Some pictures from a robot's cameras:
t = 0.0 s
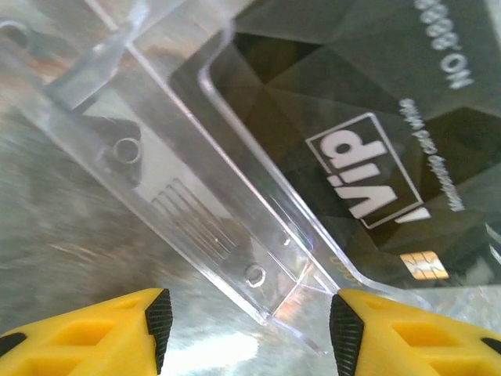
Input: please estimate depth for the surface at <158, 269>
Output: 9.7 cm
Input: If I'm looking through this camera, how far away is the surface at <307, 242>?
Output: 12.2 cm
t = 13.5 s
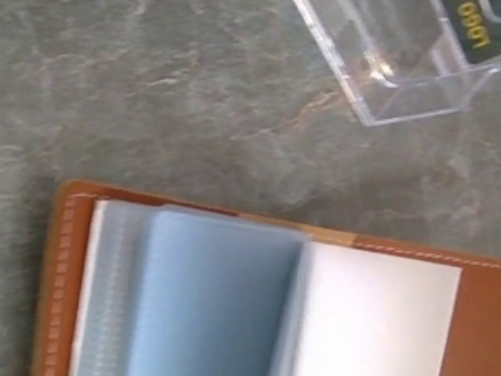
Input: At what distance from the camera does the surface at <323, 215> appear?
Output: 20.5 cm
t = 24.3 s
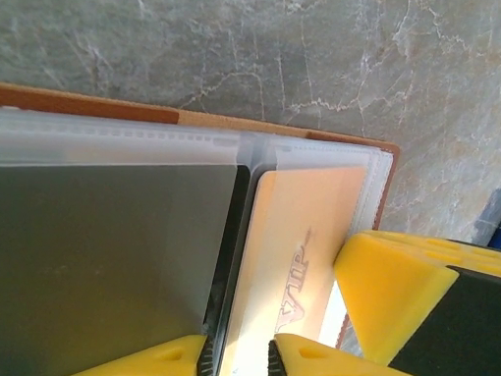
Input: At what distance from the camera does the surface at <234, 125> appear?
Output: 8.8 cm
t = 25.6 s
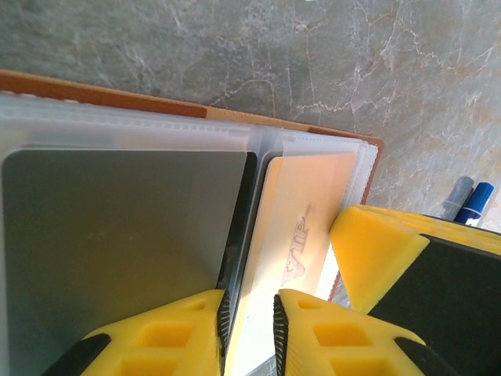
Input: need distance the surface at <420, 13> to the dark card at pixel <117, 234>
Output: 14.3 cm
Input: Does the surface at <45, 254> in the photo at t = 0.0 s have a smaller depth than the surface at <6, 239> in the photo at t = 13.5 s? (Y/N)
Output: Y
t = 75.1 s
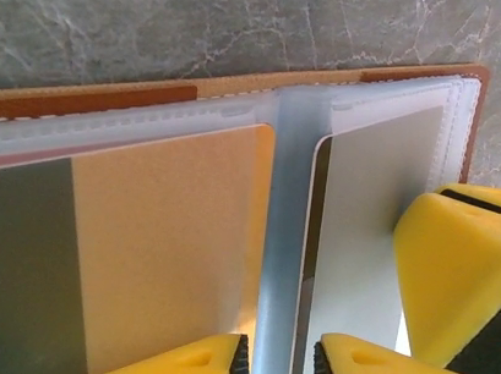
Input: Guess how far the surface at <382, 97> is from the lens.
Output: 10.1 cm
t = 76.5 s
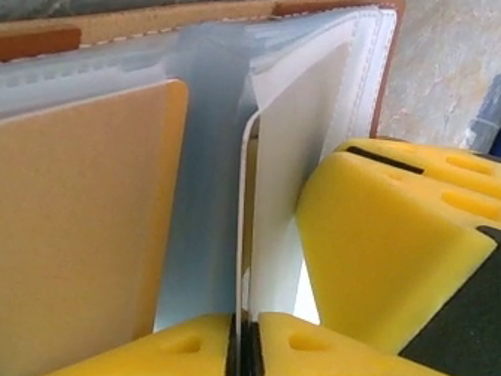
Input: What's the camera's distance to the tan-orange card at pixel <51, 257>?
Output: 6.5 cm
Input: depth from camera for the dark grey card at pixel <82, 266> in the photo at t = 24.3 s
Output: 6.2 cm
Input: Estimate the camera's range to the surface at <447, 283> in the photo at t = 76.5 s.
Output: 8.9 cm
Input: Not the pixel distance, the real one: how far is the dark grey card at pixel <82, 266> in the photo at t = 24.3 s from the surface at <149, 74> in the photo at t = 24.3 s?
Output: 3.6 cm
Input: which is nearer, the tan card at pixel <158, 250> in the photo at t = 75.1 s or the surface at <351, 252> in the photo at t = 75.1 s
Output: the tan card at pixel <158, 250> in the photo at t = 75.1 s
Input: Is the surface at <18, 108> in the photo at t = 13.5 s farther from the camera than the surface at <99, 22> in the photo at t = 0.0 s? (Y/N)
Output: Y
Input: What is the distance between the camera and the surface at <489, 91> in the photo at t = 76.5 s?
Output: 29.8 cm
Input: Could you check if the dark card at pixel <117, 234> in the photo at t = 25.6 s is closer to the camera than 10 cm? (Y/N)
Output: Y
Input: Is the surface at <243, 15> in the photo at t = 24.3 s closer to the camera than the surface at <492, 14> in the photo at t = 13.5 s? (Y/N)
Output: Y
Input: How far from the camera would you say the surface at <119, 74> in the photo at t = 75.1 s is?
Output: 7.3 cm
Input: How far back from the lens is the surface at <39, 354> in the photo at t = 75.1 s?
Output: 7.0 cm
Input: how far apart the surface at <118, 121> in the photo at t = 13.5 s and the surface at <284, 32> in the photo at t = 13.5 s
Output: 6.2 cm
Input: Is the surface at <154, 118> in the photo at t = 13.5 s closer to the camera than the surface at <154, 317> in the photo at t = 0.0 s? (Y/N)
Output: N
